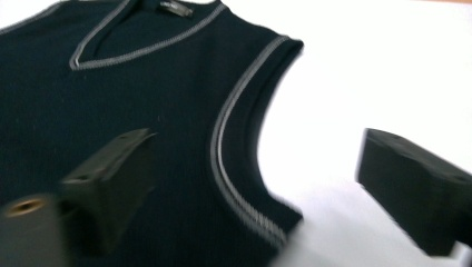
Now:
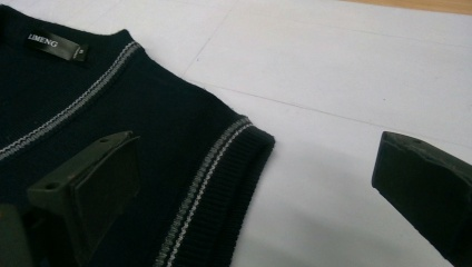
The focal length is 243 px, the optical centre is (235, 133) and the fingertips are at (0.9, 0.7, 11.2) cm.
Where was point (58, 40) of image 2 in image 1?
[177, 4]
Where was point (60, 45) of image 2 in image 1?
[178, 7]
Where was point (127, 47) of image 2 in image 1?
[218, 9]
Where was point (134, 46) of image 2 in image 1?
[222, 8]
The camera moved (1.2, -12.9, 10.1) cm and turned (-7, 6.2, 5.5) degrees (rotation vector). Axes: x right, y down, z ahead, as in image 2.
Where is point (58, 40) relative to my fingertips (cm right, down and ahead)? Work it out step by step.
Same point in image 1: (177, 4)
Lens distortion: small
Without the rotation = (177, 4) rotated by (7, -6.2, -5.5) degrees = (127, -34)
Parallax in y = -34 - 40 = -74 px
Pixels from centre = -34 - 133 = -167 px
Depth = (focal length * move down - pixels from centre * move ahead) / parallax = (243 * (-12.9) - (-167) * 10.1) / (-74) = (-3134.7 - (-1686.7)) / (-74) = -1448 / (-74) = 19.6 cm
Right of the camera ~ -14.5 cm
Down from the camera ~ -7.5 cm
From the fingertips = (right, down, depth) - fingertips = (-14.5, -7.5, 19.6) - (0.9, 0.7, 11.2) = (-15.4, -8.2, 8.4) cm
Between the fingers? no
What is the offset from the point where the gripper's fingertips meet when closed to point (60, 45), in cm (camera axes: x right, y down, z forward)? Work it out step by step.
Same point in image 1: (178, 7)
Lens distortion: small
Without the rotation = (178, 7) rotated by (7, -6.2, -5.5) degrees = (129, -31)
Parallax in y = -31 - 45 = -76 px
Pixels from centre = -31 - 133 = -164 px
Depth = (focal length * move down - pixels from centre * move ahead) / parallax = (243 * (-12.9) - (-164) * 10.1) / (-76) = (-3134.7 - (-1656.4)) / (-76) = -1478.3 / (-76) = 19.5 cm
Right of the camera ~ -14.2 cm
Down from the camera ~ -7.2 cm
From the fingertips = (right, down, depth) - fingertips = (-14.2, -7.2, 19.5) - (0.9, 0.7, 11.2) = (-15.1, -7.9, 8.3) cm
Between the fingers? no
